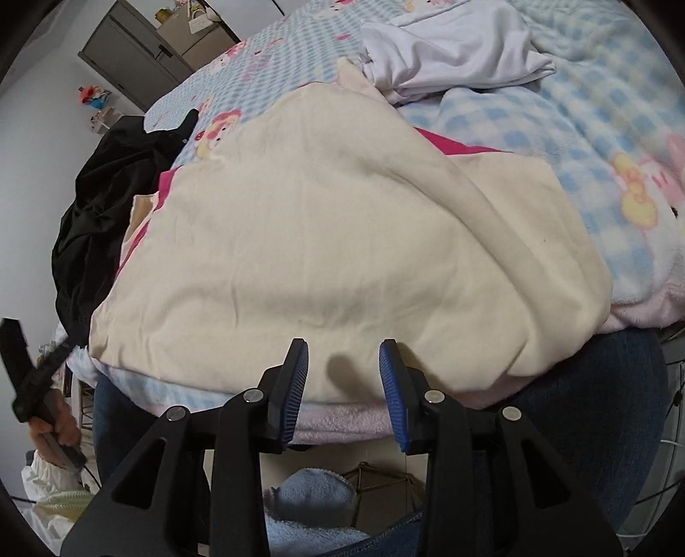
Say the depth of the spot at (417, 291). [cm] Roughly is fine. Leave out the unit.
13
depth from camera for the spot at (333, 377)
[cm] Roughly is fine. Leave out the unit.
15
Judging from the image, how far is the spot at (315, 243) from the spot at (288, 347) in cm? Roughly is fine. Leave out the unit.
7
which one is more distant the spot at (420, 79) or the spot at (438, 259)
spot at (420, 79)
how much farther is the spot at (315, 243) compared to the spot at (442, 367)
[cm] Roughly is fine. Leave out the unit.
4
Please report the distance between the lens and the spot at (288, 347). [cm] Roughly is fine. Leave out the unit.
16
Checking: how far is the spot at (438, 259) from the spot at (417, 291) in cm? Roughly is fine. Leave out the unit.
2
